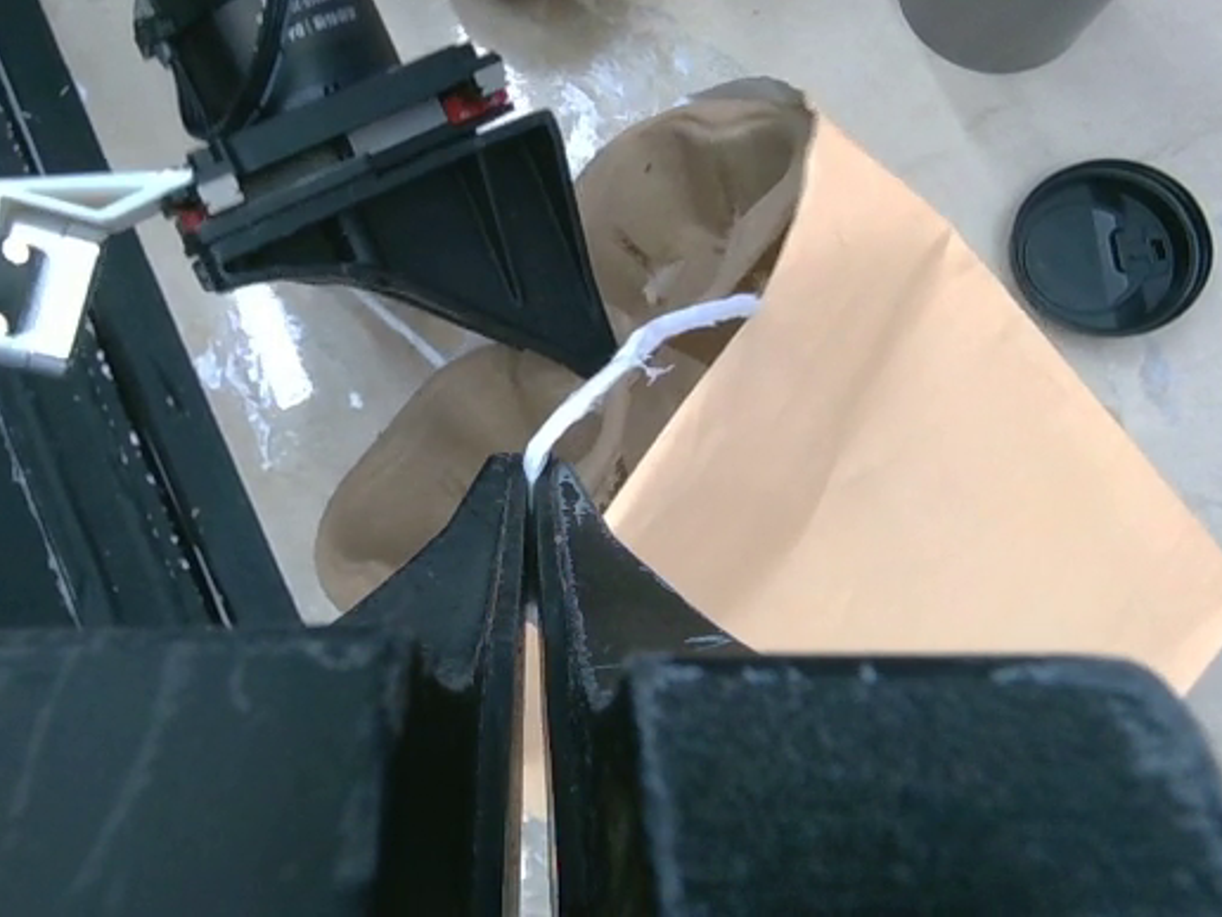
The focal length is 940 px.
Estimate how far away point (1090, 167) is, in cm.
47.0
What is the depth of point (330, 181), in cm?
23.6
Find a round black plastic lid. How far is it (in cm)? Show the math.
Location: (1109, 235)
Edges: (1111, 159), (1111, 335)
Span in the image = 335 - 159 = 176 px
Real span ~ 8.9 cm
Distance from the camera = focal length * real span / span in the image = 940 * 8.9 / 176 = 47.5 cm
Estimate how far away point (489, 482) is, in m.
0.127
